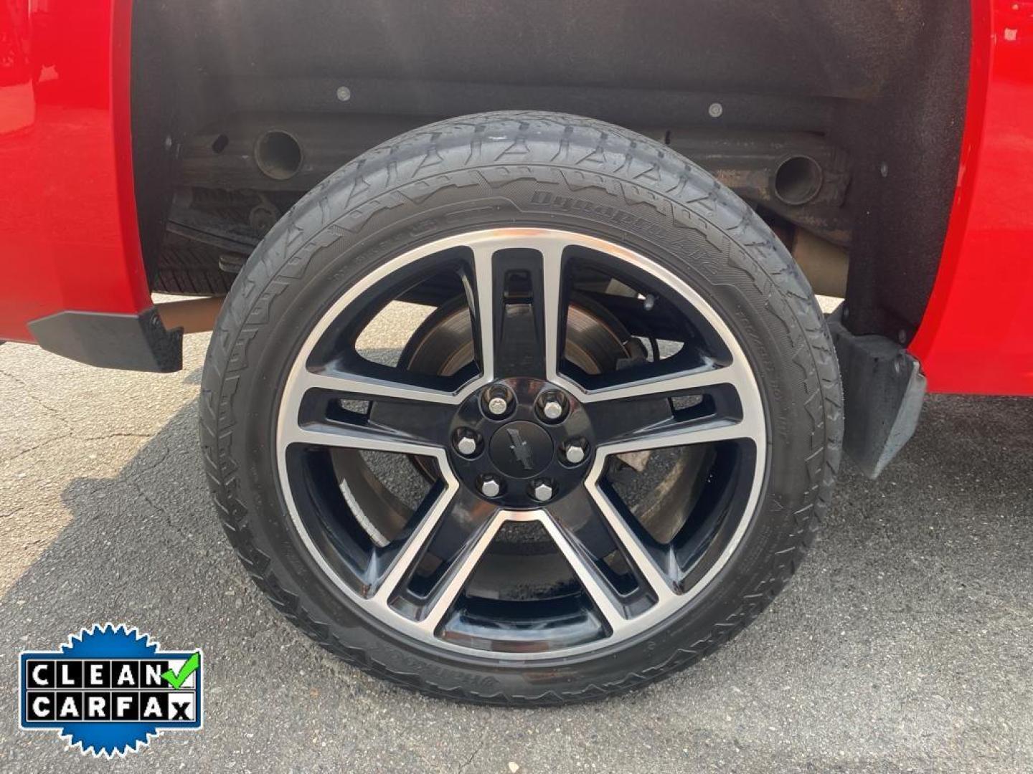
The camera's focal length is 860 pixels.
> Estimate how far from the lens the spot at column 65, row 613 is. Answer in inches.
Around 53 inches.
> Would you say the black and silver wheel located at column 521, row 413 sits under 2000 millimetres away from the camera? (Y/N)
Y.
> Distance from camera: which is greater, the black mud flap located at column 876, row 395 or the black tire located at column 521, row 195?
The black mud flap.
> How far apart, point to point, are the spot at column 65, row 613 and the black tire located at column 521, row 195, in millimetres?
Around 983 millimetres.
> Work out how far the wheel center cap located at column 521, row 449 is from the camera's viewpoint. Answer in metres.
Around 1.13 metres.
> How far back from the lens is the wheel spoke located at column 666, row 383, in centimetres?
Around 110 centimetres.
